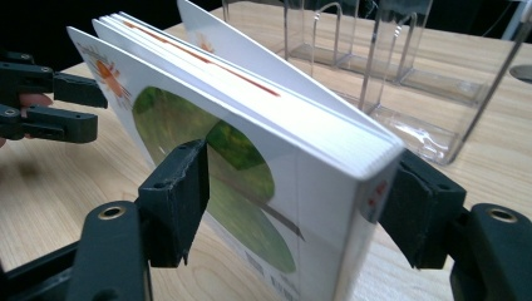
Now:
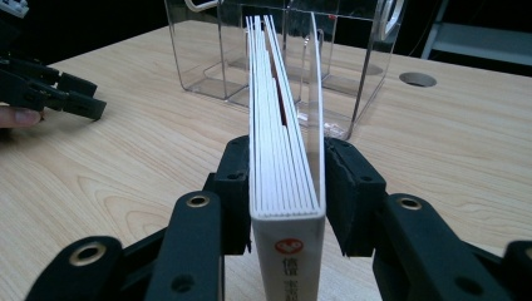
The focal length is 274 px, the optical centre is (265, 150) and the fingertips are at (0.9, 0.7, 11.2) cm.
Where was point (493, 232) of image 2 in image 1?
out of view
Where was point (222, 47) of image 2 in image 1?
[286, 33]
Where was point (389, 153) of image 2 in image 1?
[512, 187]
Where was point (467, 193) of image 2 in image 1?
out of view
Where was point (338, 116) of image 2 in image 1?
[427, 126]
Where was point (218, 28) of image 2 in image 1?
[284, 12]
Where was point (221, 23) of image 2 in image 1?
[288, 6]
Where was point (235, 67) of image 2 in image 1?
[295, 58]
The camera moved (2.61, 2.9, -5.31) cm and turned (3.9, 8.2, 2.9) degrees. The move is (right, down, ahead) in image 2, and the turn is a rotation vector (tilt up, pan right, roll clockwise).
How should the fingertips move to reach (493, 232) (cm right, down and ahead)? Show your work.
Same point in image 1: out of view, so can't triangulate
Depth ≈ 19.6 cm
Right of the camera ≈ 16.5 cm
Down from the camera ≈ 6.0 cm
Offset = (right, down, depth) − fingertips = (16.5, 6.0, 19.6) − (0.9, 0.7, 11.2) = (15.6, 5.3, 8.4) cm
Between the fingers? no
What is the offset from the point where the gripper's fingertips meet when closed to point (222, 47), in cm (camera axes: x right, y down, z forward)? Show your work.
Same point in image 1: (286, 33)
Lens distortion: small
Corrected for the turn = (286, 33) rotated by (-3.9, -8.2, -2.9) degrees = (241, 54)
Parallax in x = 241 − 222 = 19 px
Pixels from centre = 241 − 265 = -24 px
Depth = (focal length × move right − pixels from centre × move ahead) ÷ parallax = (274 × 2.61 − (-24) × (-5.31)) ÷ 19 = (715.14 − 127.44) ÷ 19 = 587.7 ÷ 19 = 30.9 cm
Right of the camera = (x − centre x) × depth ÷ focal length = (222 − 265) × 30.9 ÷ 274 = -4.8 cm
Down from the camera = (y − centre y) × depth ÷ focal length = (47 − 150) × 30.9 ÷ 274 = -11.6 cm
Offset = (right, down, depth) − fingertips = (-4.8, -11.6, 30.9) − (0.9, 0.7, 11.2) = (-5.7, -12.3, 19.7) cm
Between the fingers? no
